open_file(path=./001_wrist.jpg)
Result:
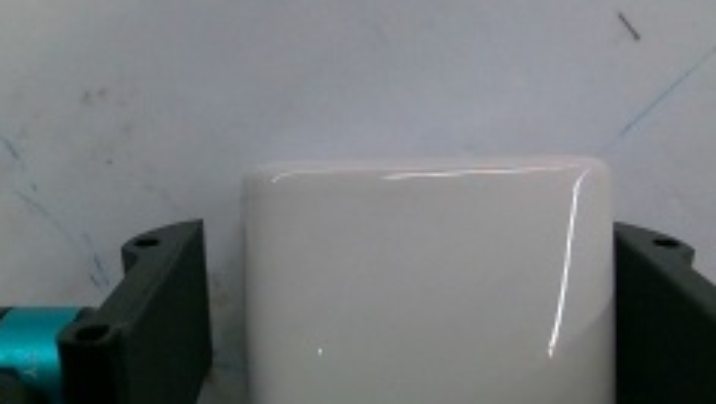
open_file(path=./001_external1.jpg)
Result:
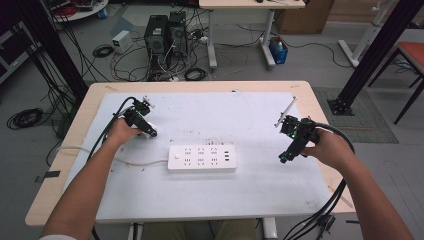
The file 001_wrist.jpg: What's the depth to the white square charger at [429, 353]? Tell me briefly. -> Roughly 7.4 cm.
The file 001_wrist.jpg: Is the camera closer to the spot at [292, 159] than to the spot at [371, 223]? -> Nope
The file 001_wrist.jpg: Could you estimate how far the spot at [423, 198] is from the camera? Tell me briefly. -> Its depth is about 7.5 cm.
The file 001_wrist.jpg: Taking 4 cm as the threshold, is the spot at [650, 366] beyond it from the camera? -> Yep
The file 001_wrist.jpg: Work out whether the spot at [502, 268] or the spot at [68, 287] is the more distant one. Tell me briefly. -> The farther one is the spot at [68, 287].
